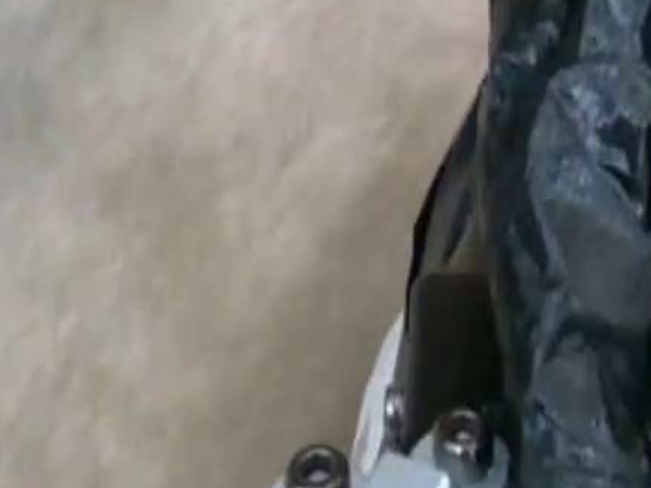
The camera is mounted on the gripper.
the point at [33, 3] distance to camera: 38 centimeters
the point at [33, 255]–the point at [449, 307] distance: 29 centimeters
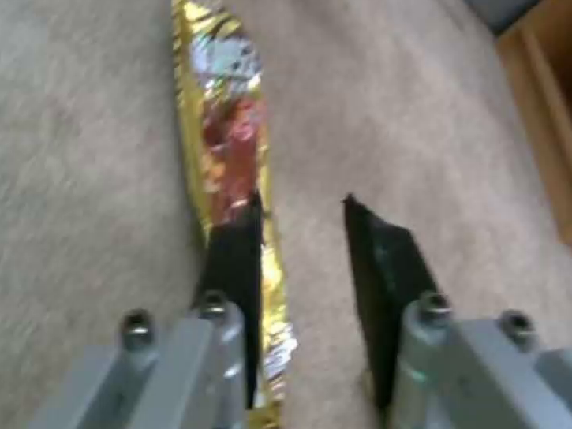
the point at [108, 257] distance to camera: 18 centimeters
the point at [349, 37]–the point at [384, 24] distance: 11 centimeters
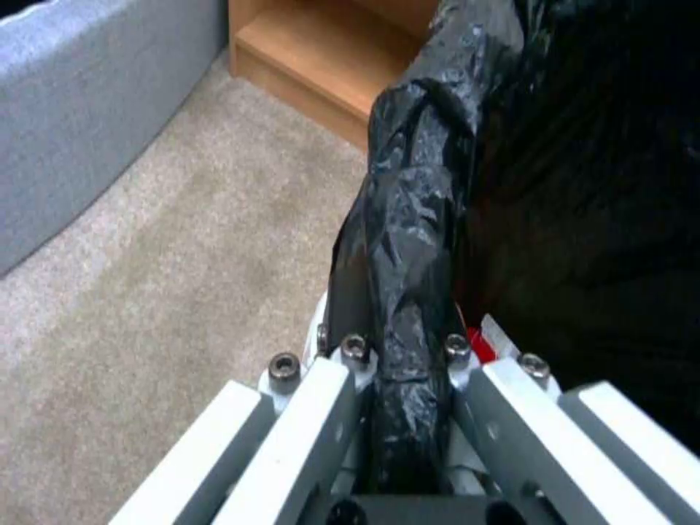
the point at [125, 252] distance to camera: 47 centimeters
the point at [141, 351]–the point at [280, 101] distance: 43 centimeters
